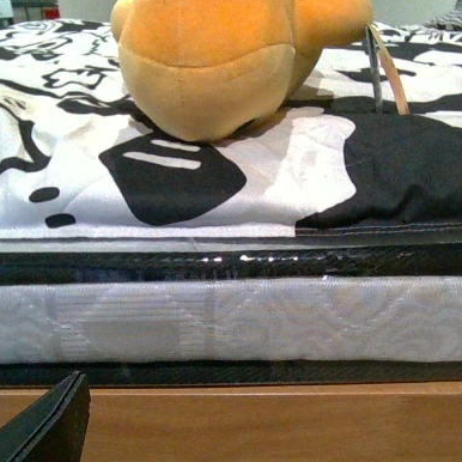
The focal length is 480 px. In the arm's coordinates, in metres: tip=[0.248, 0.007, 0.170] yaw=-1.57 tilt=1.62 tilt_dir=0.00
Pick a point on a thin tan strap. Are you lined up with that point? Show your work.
Thin tan strap: at (391, 76)
Going straight down, the gripper lands at: (278, 414)
Error right in the image ≈ 0.098 m
Error up in the image ≈ 0.284 m
Image right, in the arm's axes = (cos(yaw), sin(yaw)) = (cos(-1.57), sin(-1.57)) = (0.001, -1.000)
Image up, in the arm's axes = (-sin(yaw), cos(yaw)) = (1.000, 0.001)
Move = error right × image right + error up × image up = 0.098 × (0.001, -1.000) + 0.284 × (1.000, 0.001) = (0.284, -0.098) m
New position = tip + move = (0.248, 0.007) + (0.284, -0.098) = (0.532, -0.091) m
Distance to move = √(0.284² + (-0.098)²) = 0.300 m
Lined up (within 0.02 m)? 0.300 ≥ 0.02, so no
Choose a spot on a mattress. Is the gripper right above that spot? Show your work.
Mattress: at (242, 321)
Going straight down, the gripper lands at: (278, 414)
Error right in the image ≈ -0.010 m
Error up in the image ≈ 0.139 m
Image right, in the arm's axes = (cos(yaw), sin(yaw)) = (cos(-1.57), sin(-1.57)) = (0.001, -1.000)
Image up, in the arm's axes = (-sin(yaw), cos(yaw)) = (1.000, 0.001)
Move = error right × image right + error up × image up = -0.010 × (0.001, -1.000) + 0.139 × (1.000, 0.001) = (0.139, 0.010) m
New position = tip + move = (0.248, 0.007) + (0.139, 0.010) = (0.387, 0.017) m
Distance to move = √(0.139² + 0.010²) = 0.139 m
Lined up (within 0.02 m)? 0.139 ≥ 0.02, so no
